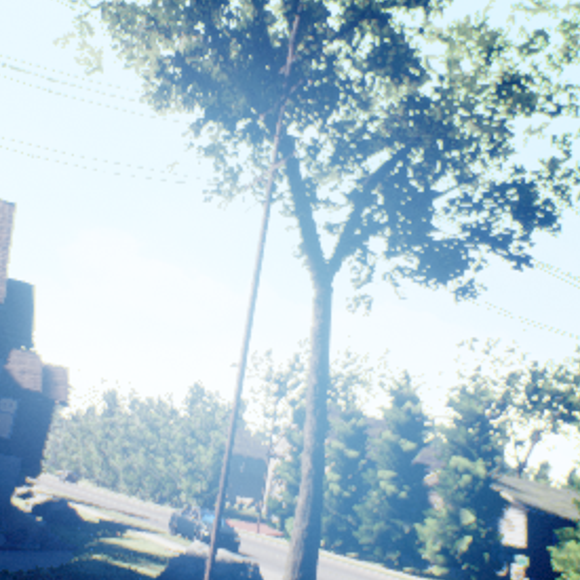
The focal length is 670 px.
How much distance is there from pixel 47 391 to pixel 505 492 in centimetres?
2589

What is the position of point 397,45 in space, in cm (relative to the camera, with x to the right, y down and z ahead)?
(226, -540, 1532)

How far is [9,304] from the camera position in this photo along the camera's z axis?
1924 cm

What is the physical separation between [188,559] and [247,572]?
5.24ft

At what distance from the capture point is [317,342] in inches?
700

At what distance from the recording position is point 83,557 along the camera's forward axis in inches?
838

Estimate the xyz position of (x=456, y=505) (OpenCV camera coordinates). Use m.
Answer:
(8.50, 11.38, 37.19)

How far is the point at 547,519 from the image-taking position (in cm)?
3944

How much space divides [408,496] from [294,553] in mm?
26277

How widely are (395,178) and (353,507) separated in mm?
28983

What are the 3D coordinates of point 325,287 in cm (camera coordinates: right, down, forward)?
(83, -5, 1827)

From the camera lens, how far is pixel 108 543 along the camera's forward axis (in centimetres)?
2531

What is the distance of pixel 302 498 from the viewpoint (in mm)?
16537

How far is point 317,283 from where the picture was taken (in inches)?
722

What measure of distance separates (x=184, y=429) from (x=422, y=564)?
34752 mm

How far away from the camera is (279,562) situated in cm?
3113

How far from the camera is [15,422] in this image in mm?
33523
